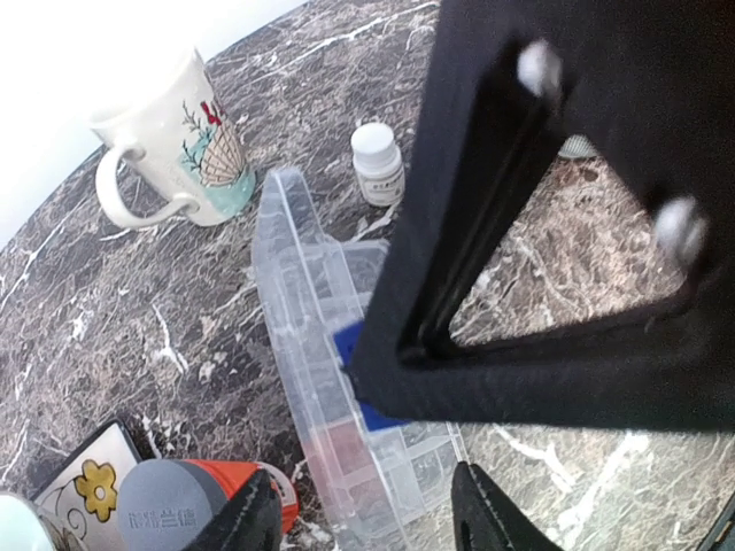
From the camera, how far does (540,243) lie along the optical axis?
0.257 m

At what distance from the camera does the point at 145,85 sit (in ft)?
0.817

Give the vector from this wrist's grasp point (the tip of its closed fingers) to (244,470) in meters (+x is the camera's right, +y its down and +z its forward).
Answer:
(-0.060, 0.044, 0.085)

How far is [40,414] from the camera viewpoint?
0.273 metres

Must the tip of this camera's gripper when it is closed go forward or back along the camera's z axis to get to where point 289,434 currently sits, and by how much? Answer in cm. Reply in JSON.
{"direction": "forward", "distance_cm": 14.2}

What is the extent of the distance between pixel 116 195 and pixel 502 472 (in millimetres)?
279

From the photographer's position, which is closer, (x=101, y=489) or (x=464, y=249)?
(x=464, y=249)

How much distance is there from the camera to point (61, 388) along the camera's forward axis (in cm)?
28.1

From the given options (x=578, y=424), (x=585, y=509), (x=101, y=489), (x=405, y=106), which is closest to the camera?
(x=578, y=424)

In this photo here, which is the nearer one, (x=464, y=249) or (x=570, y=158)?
(x=464, y=249)

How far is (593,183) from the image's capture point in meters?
0.269

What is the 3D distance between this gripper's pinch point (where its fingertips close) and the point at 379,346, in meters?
0.047

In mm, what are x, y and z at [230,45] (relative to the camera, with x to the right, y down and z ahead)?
(-188, -342, 493)

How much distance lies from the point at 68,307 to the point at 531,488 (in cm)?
42.0

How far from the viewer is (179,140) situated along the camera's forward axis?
0.751ft

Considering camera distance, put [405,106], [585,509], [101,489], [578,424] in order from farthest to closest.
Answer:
[405,106] → [101,489] → [585,509] → [578,424]

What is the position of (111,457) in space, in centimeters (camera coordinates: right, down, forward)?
(-18.2, 13.3, 23.1)

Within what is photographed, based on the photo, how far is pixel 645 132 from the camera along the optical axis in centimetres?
2.6

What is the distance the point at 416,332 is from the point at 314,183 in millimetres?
268

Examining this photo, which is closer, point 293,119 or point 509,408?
point 509,408

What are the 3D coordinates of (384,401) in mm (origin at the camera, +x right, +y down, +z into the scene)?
(5, 23, 72)

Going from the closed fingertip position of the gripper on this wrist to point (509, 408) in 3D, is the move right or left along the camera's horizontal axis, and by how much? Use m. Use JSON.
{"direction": "right", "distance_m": 0.018}

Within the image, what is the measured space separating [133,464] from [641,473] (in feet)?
1.100

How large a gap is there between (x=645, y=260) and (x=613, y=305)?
5.0cm

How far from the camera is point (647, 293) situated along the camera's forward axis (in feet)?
0.738

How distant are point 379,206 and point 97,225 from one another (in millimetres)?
302

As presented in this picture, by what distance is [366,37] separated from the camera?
15.91 inches
